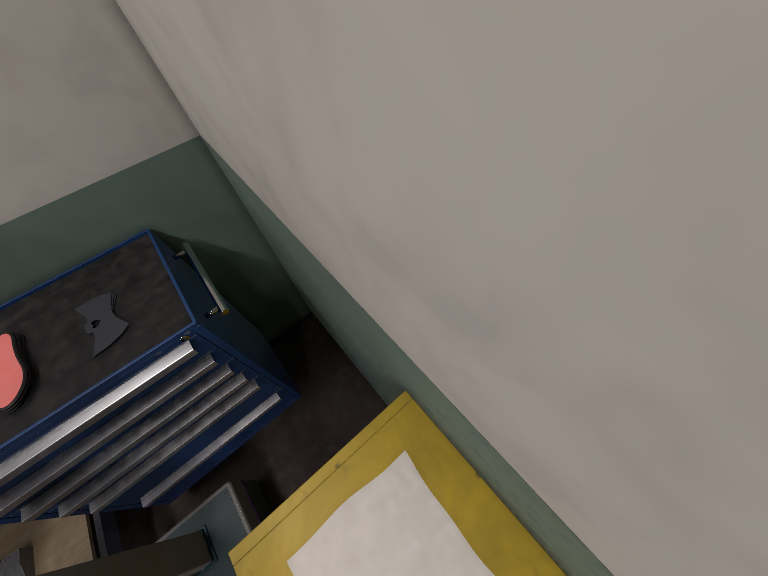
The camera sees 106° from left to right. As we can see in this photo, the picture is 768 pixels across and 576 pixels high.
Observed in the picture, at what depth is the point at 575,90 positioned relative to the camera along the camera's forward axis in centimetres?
8.5

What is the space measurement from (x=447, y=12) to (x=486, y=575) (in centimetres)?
72.6

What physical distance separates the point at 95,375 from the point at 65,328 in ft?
0.679

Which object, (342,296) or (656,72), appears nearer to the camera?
(656,72)

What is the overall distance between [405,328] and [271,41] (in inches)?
11.98

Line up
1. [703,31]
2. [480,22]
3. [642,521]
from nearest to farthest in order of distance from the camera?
[703,31] < [480,22] < [642,521]

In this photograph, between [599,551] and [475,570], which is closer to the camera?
[599,551]

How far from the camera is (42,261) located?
2.736 ft

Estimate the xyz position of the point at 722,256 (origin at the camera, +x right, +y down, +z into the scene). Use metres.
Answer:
(0.094, -0.009, 0.081)

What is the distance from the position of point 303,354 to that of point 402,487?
1238mm

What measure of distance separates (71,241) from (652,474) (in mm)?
1285

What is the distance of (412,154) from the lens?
0.159 meters

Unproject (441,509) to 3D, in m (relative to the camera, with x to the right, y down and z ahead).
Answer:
(0.109, 0.420, 0.552)

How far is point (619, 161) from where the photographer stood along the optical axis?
0.284ft

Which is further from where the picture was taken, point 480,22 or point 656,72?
point 480,22

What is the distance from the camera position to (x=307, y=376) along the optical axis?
5.352 feet

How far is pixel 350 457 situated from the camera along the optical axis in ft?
2.008

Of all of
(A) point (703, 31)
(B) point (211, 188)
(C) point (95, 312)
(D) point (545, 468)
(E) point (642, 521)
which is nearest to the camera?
(A) point (703, 31)

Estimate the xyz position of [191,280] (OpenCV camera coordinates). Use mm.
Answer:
(-661, -26, 999)

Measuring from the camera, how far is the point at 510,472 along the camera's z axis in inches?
15.33

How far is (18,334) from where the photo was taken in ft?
2.514

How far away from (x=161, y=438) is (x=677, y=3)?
124.9 centimetres

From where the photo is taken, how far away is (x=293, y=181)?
380mm
